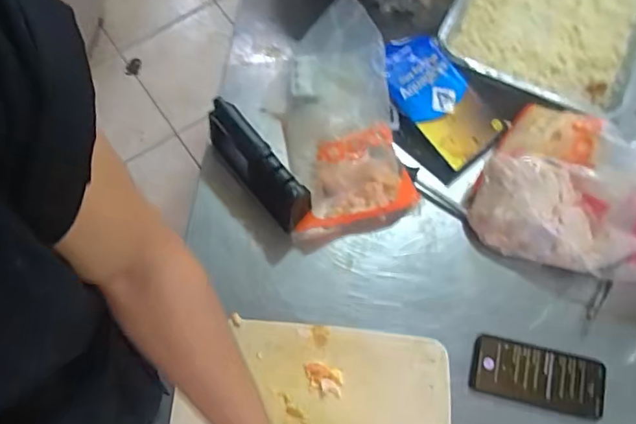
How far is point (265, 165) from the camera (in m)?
0.66
